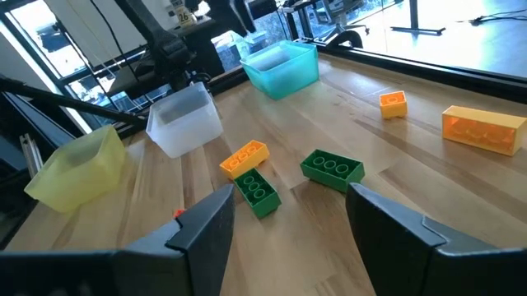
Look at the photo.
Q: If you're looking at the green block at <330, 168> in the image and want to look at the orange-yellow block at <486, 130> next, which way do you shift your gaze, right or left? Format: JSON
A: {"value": "right"}
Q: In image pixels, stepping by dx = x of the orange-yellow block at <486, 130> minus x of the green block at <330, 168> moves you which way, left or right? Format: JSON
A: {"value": "right"}
